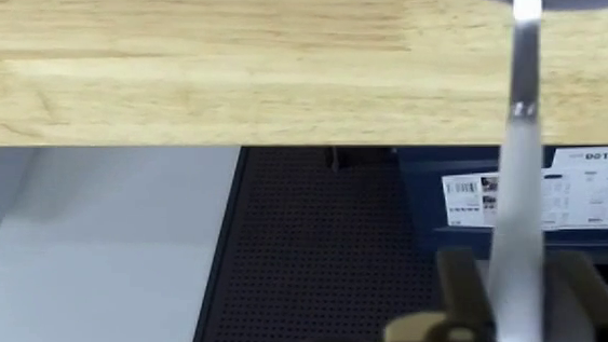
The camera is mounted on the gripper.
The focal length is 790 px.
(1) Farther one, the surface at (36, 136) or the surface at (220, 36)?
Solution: The surface at (36, 136).
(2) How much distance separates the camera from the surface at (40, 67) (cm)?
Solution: 42.3cm.
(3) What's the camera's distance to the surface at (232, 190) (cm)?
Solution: 109.2cm.
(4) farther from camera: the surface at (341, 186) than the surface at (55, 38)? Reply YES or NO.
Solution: YES.
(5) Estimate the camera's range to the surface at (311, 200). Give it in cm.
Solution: 105.2cm.
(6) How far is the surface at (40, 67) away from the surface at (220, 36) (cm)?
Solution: 10.5cm.
